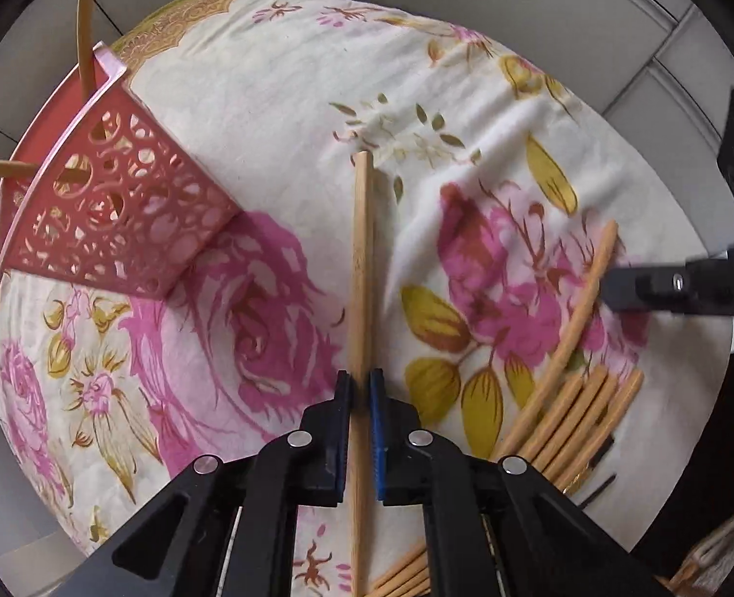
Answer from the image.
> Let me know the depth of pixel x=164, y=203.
It's 0.094m away.
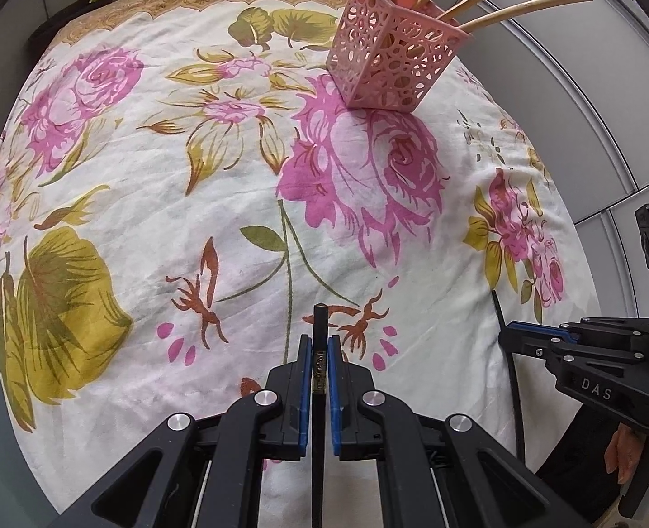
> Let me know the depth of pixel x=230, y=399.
It's 0.120m away.
